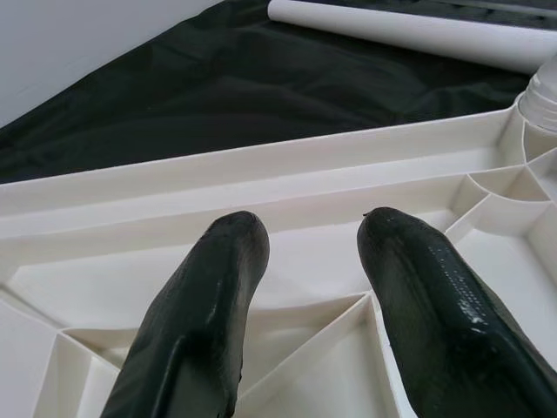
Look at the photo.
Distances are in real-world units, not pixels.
<question>What's the distance between point x=428, y=274 and point x=227, y=243? Roughly is fine.</question>
<answer>4 centimetres</answer>
<question>Does point x=195, y=297 sit beyond the 3 centimetres mark from the camera? (yes/no)</question>
<answer>yes</answer>
<question>Does point x=244, y=316 lie beyond 4 centimetres of the camera? (yes/no)</question>
<answer>yes</answer>
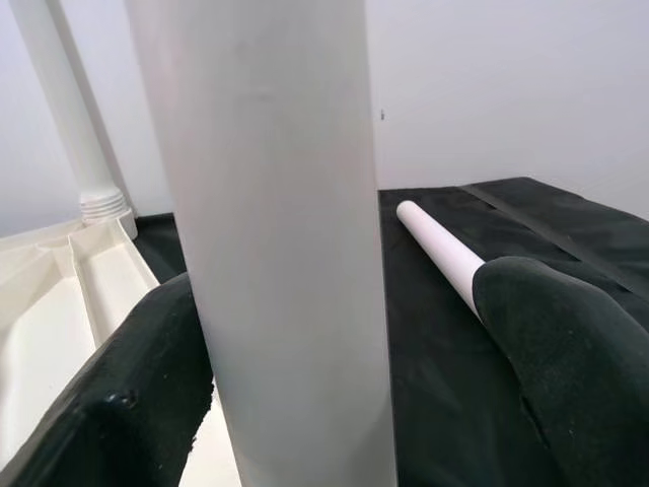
<question>What's the distance between point x=343, y=347 and point x=178, y=308? Roughly is fine.</question>
<answer>3 centimetres</answer>
<question>Does point x=72, y=215 sit beyond the 130 centimetres mark from the camera? (yes/no)</question>
<answer>no</answer>
<question>Does point x=178, y=308 lie beyond 10 centimetres of the camera? (yes/no)</question>
<answer>no</answer>
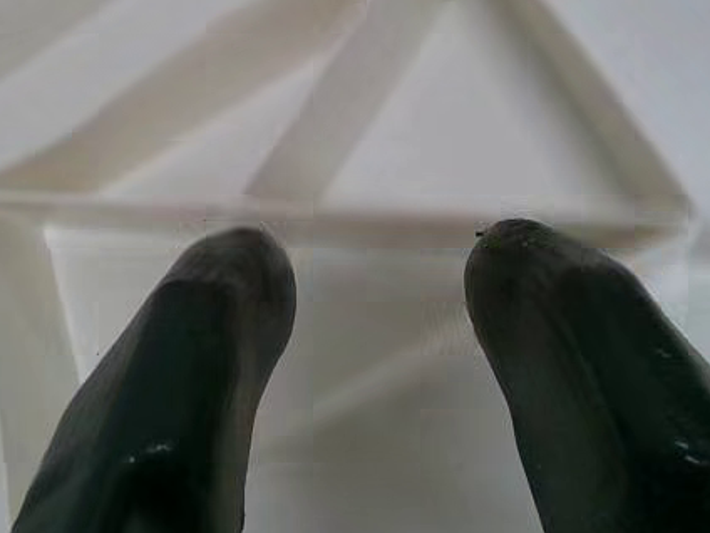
<question>What's the distance between point x=648, y=349 and point x=540, y=165? Roughly is fine.</question>
<answer>7 centimetres</answer>
<question>Does point x=550, y=114 sit beyond the 30 centimetres mark from the camera? (yes/no)</question>
<answer>no</answer>
<question>Does point x=709, y=247 lie beyond 24 centimetres of the camera? (yes/no)</question>
<answer>no</answer>
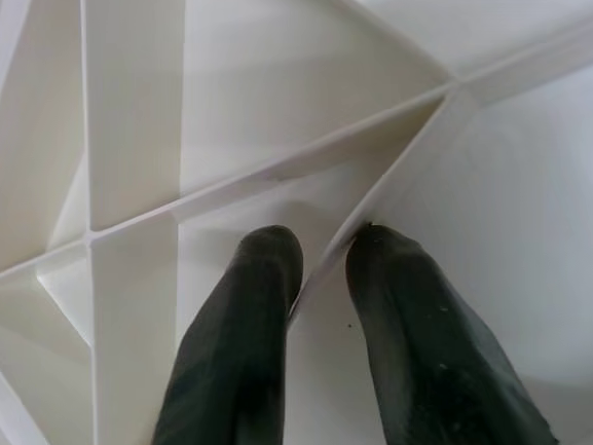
<question>What's the distance between point x=292, y=82 and point x=466, y=1? Roughly is fine.</question>
<answer>5 centimetres</answer>
<question>Does point x=466, y=1 sit beyond the 6 centimetres mark from the camera? (yes/no)</question>
<answer>yes</answer>
<question>Does point x=550, y=226 lie beyond 20 centimetres of the camera? (yes/no)</question>
<answer>no</answer>
